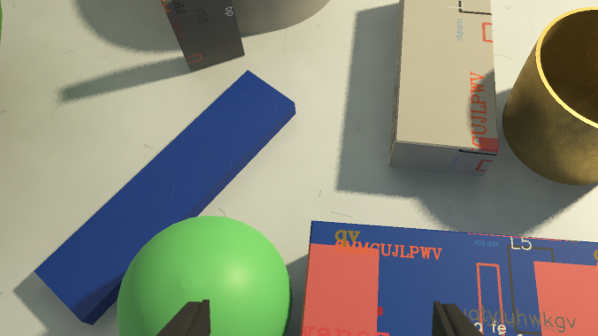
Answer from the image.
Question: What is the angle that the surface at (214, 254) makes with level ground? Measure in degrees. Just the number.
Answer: 23

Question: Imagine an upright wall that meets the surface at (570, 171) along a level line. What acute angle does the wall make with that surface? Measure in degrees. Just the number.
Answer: 3

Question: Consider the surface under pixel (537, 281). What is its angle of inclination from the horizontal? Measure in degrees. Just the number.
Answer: 0

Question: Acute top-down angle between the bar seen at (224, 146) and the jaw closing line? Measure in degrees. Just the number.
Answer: 51

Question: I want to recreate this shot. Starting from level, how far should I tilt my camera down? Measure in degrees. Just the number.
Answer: 66

